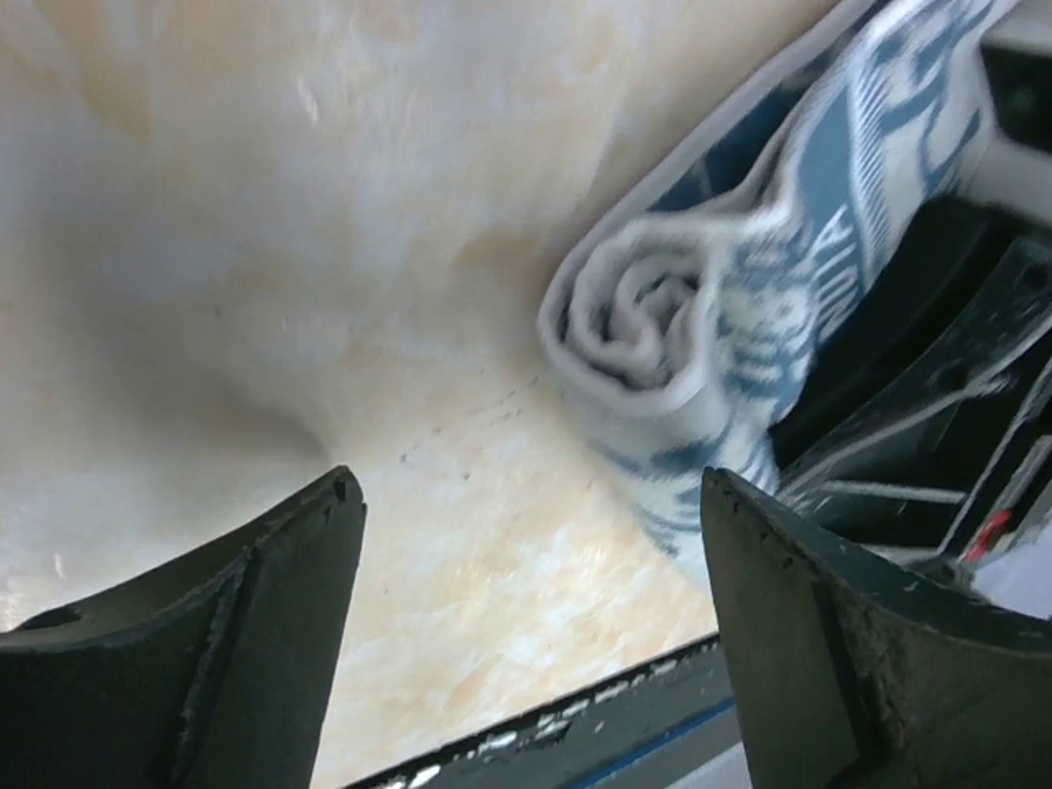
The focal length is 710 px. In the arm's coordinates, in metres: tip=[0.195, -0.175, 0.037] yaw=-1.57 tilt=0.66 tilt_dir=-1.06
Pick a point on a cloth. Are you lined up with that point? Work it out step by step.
Cloth: pixel (719, 275)
Spot straight below the gripper: (460, 421)
Error right in the image ~ 0.050 m
Error up in the image ~ 0.035 m
Image right, in the arm's axes = (cos(yaw), sin(yaw)) = (cos(-1.57), sin(-1.57)) = (0.001, -1.000)
Image up, in the arm's axes = (-sin(yaw), cos(yaw)) = (1.000, 0.001)
Move = error right * image right + error up * image up = 0.050 * (0.001, -1.000) + 0.035 * (1.000, 0.001) = (0.035, -0.050) m
New position = tip + move = (0.195, -0.175) + (0.035, -0.050) = (0.230, -0.225) m
Distance to move = sqrt(0.035**2 + (-0.050)**2) = 0.061 m
Lined up (within 0.02 m)? 0.061 >= 0.02, so no
